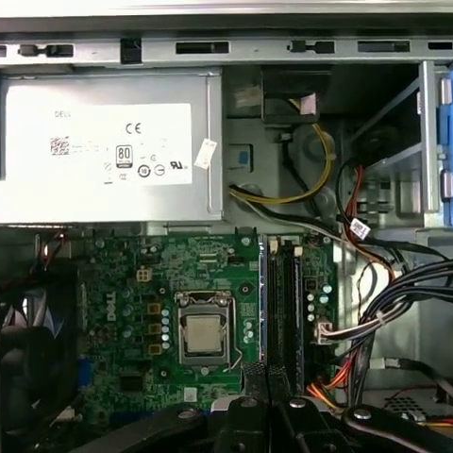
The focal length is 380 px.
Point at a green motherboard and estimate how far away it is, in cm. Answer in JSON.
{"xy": [170, 309], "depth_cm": 33.6}
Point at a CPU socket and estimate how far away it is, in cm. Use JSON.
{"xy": [203, 310], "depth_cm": 33.2}
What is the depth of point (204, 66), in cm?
19.6
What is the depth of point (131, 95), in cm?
19.6
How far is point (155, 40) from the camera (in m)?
0.19
